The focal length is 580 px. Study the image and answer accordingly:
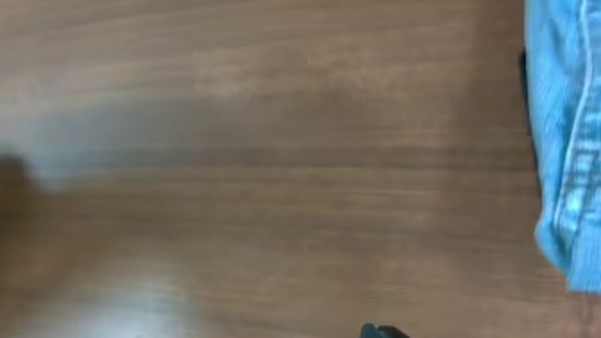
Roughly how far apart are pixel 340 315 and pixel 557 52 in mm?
171

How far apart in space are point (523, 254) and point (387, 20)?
6.51 inches

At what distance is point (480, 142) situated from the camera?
1.137ft

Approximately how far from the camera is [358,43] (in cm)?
39.1

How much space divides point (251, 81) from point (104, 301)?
182 millimetres

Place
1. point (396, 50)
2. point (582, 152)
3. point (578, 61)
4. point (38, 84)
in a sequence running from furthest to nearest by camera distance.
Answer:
point (38, 84) > point (396, 50) > point (578, 61) > point (582, 152)

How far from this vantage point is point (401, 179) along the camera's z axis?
0.352 meters

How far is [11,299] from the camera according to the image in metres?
0.403

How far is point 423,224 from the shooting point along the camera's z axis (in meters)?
0.340

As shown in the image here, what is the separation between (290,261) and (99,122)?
0.194 m

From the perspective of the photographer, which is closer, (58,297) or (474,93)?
(474,93)

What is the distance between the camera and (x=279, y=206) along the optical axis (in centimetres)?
36.8

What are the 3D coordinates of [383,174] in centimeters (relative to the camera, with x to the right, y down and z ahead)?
(4.6, 0.3, 35.6)

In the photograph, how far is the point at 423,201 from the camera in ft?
1.130

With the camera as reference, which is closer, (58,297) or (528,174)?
(528,174)

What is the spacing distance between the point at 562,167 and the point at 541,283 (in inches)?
3.22

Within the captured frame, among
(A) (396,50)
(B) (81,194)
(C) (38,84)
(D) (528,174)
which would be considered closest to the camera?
(D) (528,174)

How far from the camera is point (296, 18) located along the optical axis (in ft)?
1.355

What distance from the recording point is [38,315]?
15.42 inches

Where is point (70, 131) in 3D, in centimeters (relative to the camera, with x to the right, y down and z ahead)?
(-18.5, -3.0, 44.3)

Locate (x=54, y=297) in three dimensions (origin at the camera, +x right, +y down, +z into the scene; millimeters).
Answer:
(-174, 93, 393)

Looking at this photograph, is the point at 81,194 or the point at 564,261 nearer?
the point at 564,261

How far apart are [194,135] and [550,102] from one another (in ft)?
0.732
